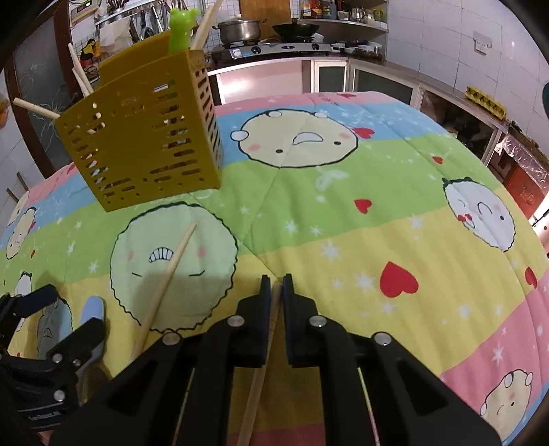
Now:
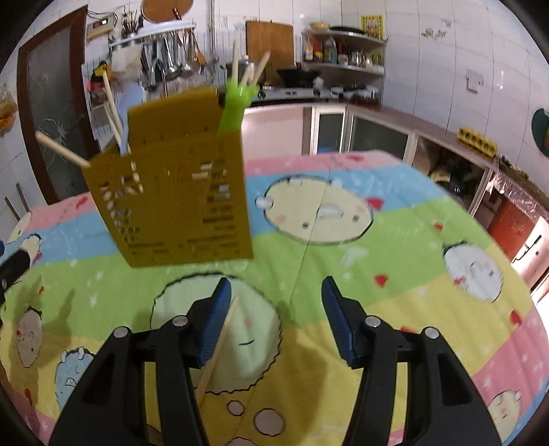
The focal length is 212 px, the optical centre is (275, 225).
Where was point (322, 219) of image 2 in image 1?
[299, 145]
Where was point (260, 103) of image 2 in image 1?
[255, 58]
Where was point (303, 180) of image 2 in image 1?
[283, 112]
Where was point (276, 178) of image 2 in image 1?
[256, 113]
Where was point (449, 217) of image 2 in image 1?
[451, 152]
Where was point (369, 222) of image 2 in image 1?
[352, 147]
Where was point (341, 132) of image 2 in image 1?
[343, 84]
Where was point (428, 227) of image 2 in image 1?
[425, 159]
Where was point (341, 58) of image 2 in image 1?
[341, 14]
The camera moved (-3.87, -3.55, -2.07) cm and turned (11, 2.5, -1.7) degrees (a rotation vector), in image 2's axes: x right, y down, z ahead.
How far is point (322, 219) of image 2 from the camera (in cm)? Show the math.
Match in image 1: (299, 145)
Lens distortion: small
Corrected for the turn = (299, 145) rotated by (-11, -2.5, 1.7) degrees = (290, 190)
Parallax in x = 290 - 322 = -32 px
Pixels from centre = 290 - 275 = 15 px
Depth = (focal length * move right - pixels from centre * move ahead) / parallax = (212 * (-3.87) - 15 * (-2.07)) / (-32) = (-820.44 - (-31.05)) / (-32) = -789.39 / (-32) = 24.7 cm
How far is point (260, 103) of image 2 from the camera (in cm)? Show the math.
Match in image 1: (255, 58)
Lens distortion: too large to triangulate
Estimated depth: about 103.3 cm
